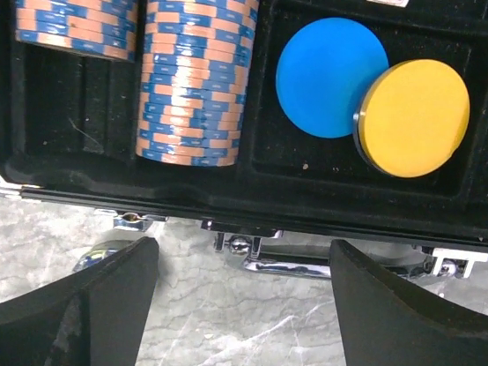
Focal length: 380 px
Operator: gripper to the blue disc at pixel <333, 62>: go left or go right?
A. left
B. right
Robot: B
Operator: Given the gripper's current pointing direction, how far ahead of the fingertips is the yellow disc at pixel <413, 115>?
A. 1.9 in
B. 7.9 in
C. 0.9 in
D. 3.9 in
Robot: A
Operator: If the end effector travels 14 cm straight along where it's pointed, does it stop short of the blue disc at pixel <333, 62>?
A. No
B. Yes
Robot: A
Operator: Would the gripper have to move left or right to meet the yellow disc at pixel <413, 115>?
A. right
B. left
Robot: A
